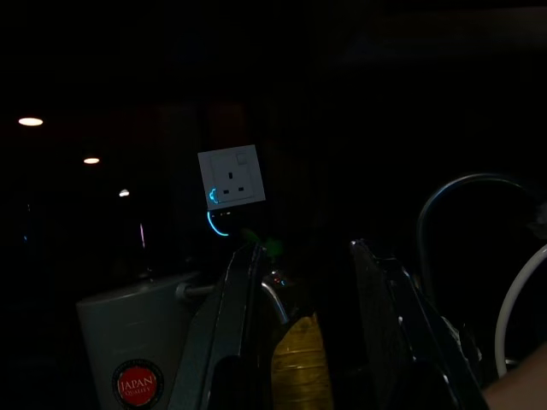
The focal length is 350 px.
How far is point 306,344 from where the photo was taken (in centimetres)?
42.4

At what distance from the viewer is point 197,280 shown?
1.213ft

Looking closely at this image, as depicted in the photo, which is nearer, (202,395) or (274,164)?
(202,395)

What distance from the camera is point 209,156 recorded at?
1.628ft

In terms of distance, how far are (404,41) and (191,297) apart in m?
0.47

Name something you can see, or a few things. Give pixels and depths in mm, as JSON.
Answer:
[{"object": "red label", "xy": [138, 386], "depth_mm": 324}]

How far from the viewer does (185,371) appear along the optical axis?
63mm

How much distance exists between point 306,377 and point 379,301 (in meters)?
0.39

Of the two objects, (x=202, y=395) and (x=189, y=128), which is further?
(x=189, y=128)

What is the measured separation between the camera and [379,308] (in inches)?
3.30

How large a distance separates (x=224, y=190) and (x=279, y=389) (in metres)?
0.27

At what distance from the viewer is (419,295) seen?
0.251ft

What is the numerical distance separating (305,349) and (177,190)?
0.28 metres

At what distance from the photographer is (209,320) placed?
72 millimetres

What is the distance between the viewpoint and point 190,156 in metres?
0.50

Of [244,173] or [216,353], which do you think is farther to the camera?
[244,173]

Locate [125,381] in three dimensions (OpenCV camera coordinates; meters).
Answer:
(-0.147, 0.169, 0.324)

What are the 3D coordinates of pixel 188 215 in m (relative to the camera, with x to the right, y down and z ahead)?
(-0.128, 0.016, 0.488)
